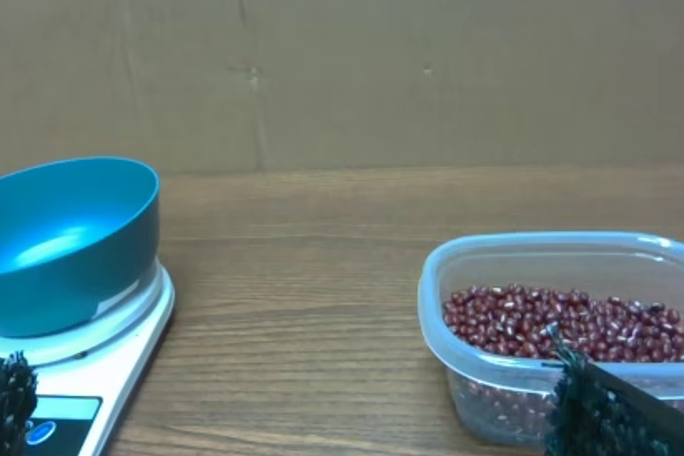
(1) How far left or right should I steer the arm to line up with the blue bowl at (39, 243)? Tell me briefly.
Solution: 213 mm left or so.
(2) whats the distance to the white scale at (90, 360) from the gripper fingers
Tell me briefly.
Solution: That's about 290 mm.
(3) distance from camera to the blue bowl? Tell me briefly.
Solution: I'd estimate 437 mm.
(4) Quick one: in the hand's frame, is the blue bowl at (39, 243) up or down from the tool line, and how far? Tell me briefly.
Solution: The gripper should go 149 mm down.
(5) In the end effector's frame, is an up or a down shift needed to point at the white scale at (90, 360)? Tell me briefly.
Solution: It's down.
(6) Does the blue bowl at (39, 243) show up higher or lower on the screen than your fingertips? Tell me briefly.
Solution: The blue bowl at (39, 243) is higher in the photo.
